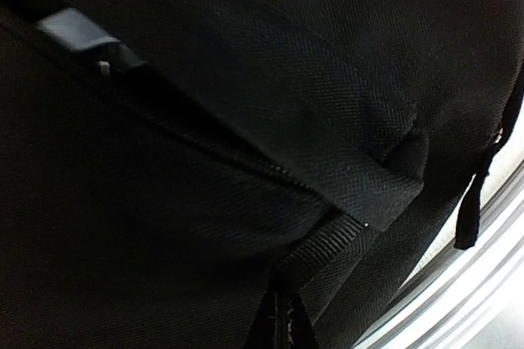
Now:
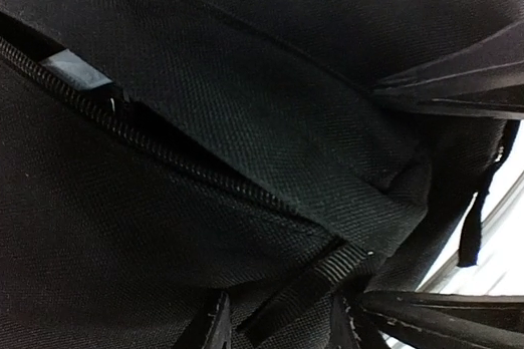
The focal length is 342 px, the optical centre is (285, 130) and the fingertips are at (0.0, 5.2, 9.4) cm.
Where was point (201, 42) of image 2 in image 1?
[198, 7]
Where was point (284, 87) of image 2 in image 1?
[281, 54]
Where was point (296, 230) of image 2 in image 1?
[289, 197]
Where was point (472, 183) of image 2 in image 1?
[470, 162]
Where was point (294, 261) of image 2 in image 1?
[287, 230]
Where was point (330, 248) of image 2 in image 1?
[324, 217]
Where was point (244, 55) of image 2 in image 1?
[241, 21]
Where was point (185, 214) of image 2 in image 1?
[173, 180]
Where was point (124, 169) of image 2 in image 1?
[113, 131]
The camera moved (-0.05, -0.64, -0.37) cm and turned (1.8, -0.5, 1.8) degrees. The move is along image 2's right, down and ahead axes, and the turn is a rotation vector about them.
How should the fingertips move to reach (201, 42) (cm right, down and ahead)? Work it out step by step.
In image 1: (198, 7)
Lens distortion: too large to triangulate
Estimated depth: about 10.5 cm
Right of the camera: about -2.7 cm
Down from the camera: about -2.8 cm
From the fingertips = (right, down, depth) - fingertips = (-2.7, -2.8, 10.5) - (0.0, 5.2, 9.4) = (-2.7, -8.0, 1.1) cm
If I closed now, would that point be between the fingertips? no
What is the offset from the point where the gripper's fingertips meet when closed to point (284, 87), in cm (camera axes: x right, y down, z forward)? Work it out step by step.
In image 1: (281, 54)
Lens distortion: small
With the camera's turn undone = (281, 54) rotated by (-1.8, 0.5, -1.8) degrees = (282, 65)
Disparity in y = 65 - 87 = -22 px
Pixels from centre = 65 - 130 = -65 px
Depth = (focal length * move down - pixels from centre * move ahead) / disparity = (342 * (-0.64) - (-65) * (-0.37)) / (-22) = (-218.88 - 24.05) / (-22) = -242.93 / (-22) = 11.0 cm
Right of the camera = (x - centre x) * depth / focal length = (284 - 285) * 11.0 / 342 = 0.0 cm
Down from the camera = (y - centre y) * depth / focal length = (87 - 130) * 11.0 / 342 = -1.4 cm
From the fingertips = (right, down, depth) - fingertips = (0.0, -1.4, 11.0) - (0.0, 5.2, 9.4) = (0.0, -6.6, 1.6) cm
If I closed now, would that point be between the fingertips? no
